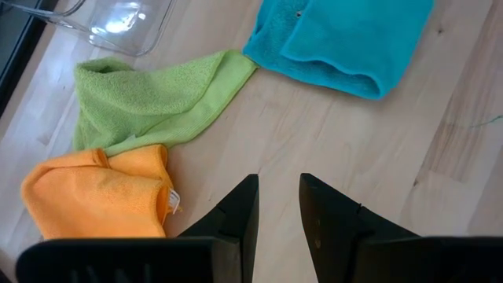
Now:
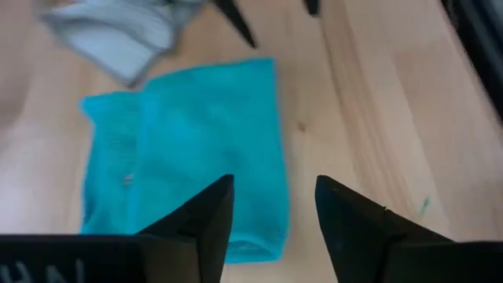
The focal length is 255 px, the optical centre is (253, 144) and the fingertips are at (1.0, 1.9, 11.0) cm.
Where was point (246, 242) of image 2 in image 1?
[368, 77]
